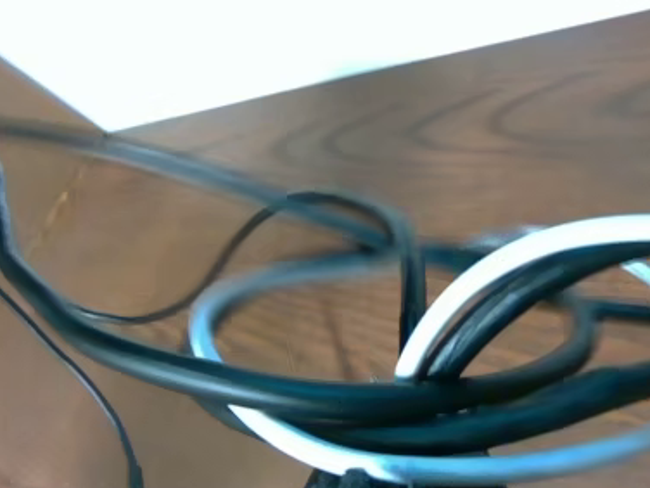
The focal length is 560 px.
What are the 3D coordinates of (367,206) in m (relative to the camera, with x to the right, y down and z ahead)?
(0.043, -0.036, 0.543)

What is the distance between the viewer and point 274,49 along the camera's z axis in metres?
0.694

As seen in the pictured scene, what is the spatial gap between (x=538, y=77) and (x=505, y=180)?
114 millimetres

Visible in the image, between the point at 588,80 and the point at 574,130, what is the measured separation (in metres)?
0.053

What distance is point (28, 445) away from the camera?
0.706 metres

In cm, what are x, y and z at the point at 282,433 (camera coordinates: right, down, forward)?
(-0.6, 2.8, 8.4)

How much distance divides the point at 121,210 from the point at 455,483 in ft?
2.856

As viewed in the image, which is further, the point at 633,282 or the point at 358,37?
the point at 358,37

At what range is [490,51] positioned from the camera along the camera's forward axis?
549 millimetres

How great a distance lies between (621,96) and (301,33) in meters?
0.367

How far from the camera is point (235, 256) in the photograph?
2.087 feet

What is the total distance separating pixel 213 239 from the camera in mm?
684

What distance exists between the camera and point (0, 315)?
0.943m

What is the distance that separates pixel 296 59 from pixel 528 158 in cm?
35.1

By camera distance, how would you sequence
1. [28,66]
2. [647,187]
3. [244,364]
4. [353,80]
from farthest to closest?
[28,66] → [353,80] → [244,364] → [647,187]

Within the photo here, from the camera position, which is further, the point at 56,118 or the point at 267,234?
the point at 56,118

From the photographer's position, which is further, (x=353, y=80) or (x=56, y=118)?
(x=56, y=118)

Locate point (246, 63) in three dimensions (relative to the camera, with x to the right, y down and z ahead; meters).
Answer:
(-0.099, -0.233, 0.736)

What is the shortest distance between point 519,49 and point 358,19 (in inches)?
6.90

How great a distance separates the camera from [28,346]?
32.81 inches

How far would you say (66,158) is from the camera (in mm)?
1042

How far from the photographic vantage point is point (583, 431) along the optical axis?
0.326 metres

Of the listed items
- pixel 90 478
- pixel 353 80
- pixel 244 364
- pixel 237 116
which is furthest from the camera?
pixel 237 116
